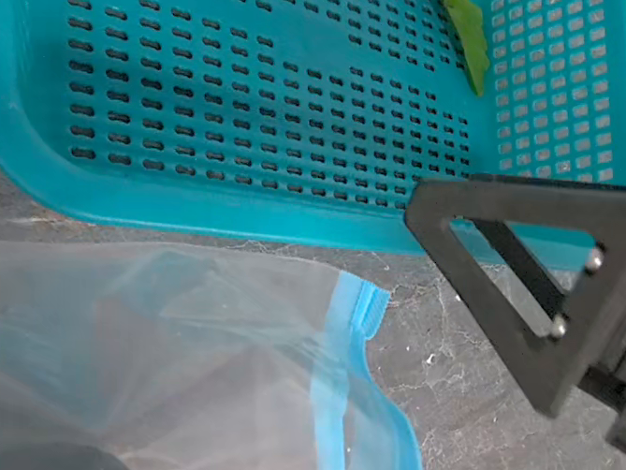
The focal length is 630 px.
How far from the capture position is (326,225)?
0.783 feet

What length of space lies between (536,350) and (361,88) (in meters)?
0.250

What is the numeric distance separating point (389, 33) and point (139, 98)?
0.174 meters

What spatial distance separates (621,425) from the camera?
16.6 centimetres

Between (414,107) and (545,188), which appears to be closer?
(545,188)

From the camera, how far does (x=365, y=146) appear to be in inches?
15.44

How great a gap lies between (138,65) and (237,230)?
0.136 m

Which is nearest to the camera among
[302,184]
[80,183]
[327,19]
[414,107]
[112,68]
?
[80,183]

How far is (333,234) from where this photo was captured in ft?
0.789

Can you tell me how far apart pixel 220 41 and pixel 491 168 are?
203 mm

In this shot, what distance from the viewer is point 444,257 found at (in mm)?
201

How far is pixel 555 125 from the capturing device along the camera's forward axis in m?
0.412

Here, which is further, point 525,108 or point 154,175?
point 525,108

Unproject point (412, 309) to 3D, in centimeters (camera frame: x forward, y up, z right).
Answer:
(39.2, -4.5, 6.5)

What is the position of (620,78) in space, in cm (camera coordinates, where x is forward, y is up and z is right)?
(38.2, 8.9, 19.1)

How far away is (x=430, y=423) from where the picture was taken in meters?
0.383

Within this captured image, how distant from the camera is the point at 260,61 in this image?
1.184 feet

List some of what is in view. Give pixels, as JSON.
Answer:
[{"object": "zip-top bag", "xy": [125, 354]}]
